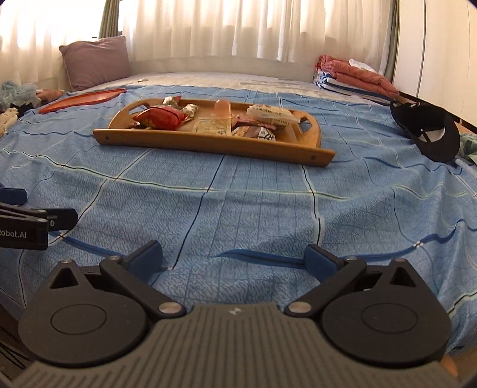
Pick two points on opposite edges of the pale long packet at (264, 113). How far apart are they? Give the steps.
True size ≈ 9.3 cm
Opposite edges: (246, 110), (299, 121)
Apparent size = √((299 − 246)² + (121 − 110)²) = 54 px
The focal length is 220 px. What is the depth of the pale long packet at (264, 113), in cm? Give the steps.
Depth = focal length × true size / apparent size = 220 × 9.3 / 54 = 37.9 cm
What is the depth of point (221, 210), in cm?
19.4
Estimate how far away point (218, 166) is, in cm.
26.7
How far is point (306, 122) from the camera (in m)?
0.441
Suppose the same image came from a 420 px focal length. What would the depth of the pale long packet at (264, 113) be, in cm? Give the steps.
Depth = focal length × true size / apparent size = 420 × 9.3 / 54 = 72.3 cm
